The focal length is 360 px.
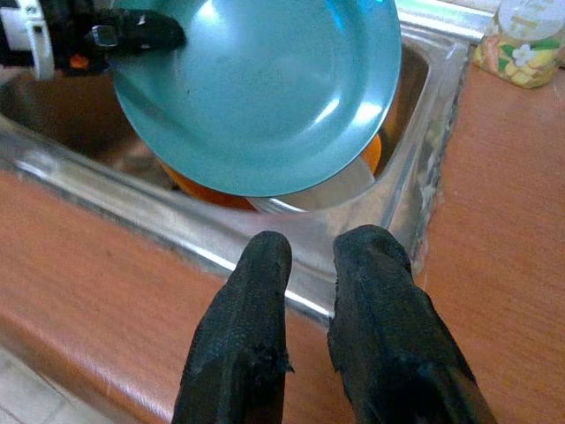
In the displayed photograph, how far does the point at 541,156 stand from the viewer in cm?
27.8

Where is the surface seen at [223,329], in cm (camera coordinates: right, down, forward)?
(-1.0, 2.2, 6.3)

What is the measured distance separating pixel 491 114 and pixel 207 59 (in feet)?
0.851

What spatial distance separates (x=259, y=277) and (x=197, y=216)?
12.6 cm

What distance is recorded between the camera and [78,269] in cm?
17.3

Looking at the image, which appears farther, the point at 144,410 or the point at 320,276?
the point at 320,276

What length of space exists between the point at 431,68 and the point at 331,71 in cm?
14.5

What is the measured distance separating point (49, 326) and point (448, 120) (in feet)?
1.014

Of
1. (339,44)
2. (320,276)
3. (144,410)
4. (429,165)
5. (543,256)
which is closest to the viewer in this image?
(144,410)

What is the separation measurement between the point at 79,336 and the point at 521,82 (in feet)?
1.452

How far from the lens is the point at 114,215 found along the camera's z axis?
19.4 centimetres

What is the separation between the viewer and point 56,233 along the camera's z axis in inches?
7.41

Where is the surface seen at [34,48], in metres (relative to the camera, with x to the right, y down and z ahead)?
(-0.168, -0.109, 0.241)

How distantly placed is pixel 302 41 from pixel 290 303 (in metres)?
0.221

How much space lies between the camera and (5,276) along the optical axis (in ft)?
0.550

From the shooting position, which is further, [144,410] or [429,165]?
[429,165]

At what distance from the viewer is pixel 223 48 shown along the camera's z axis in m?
0.294

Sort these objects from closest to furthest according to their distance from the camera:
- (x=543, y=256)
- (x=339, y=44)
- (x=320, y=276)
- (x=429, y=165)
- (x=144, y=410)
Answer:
(x=144, y=410) < (x=320, y=276) < (x=543, y=256) < (x=429, y=165) < (x=339, y=44)

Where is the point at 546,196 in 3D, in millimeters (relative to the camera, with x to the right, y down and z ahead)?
(181, -8, 241)

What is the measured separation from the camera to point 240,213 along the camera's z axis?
0.656 feet

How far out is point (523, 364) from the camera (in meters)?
0.155

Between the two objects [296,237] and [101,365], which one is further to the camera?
[296,237]

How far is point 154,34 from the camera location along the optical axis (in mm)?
277
